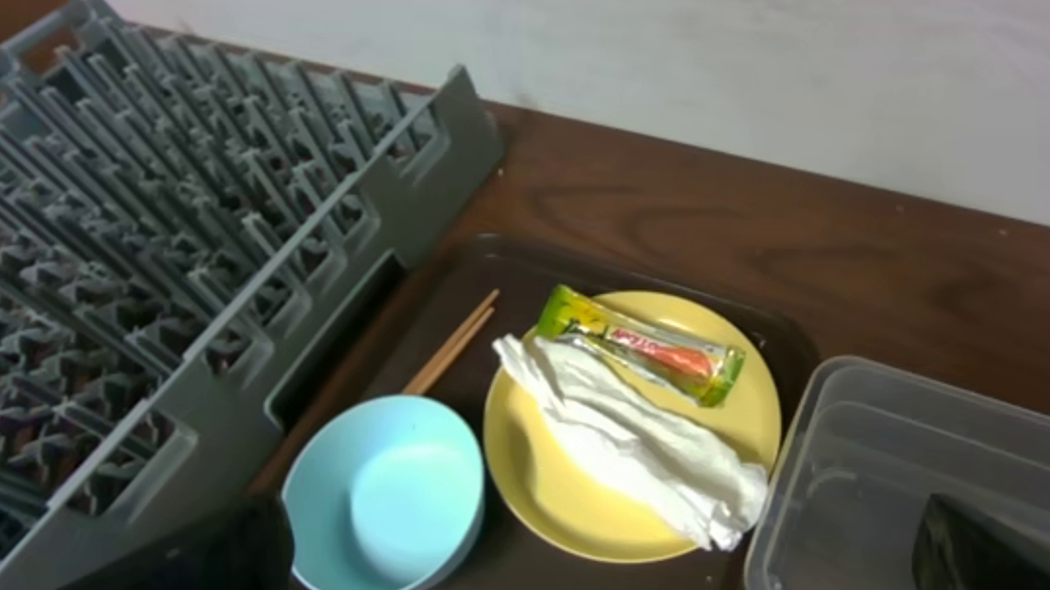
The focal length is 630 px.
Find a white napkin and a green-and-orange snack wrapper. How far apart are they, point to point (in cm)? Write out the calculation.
White napkin: at (645, 452), depth ≈ 37.1 cm
Green-and-orange snack wrapper: at (692, 365), depth ≈ 42.1 cm
Gap in the image plane ≈ 5.9 cm
Depth gap = 42.1 - 37.1 = 5.0 cm
Total distance = √(gap in the image plane² + depth gap²) = √(5.9² + 5.0²) = 7.7 cm
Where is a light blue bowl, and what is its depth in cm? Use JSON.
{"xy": [386, 476], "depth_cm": 41.0}
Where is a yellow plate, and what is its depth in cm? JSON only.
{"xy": [589, 520], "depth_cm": 37.8}
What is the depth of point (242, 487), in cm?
41.8
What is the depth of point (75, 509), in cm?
33.0
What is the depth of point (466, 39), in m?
0.586
